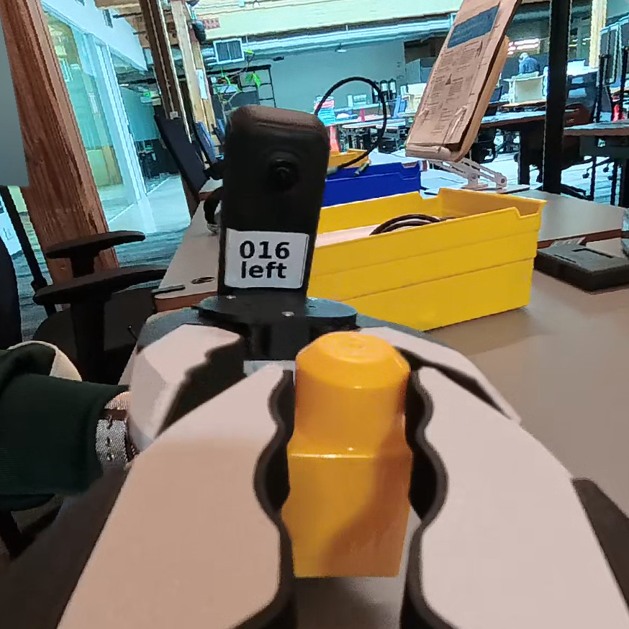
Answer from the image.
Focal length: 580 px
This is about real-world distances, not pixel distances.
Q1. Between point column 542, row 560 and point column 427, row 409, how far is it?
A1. approximately 4.1 cm

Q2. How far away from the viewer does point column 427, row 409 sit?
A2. approximately 11.0 cm

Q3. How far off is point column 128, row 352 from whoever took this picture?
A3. approximately 110.9 cm

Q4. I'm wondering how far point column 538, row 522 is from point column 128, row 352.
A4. approximately 109.6 cm

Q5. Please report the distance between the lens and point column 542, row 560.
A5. approximately 7.3 cm

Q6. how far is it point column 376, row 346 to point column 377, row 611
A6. approximately 16.2 cm

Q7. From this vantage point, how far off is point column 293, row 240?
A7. approximately 28.4 cm

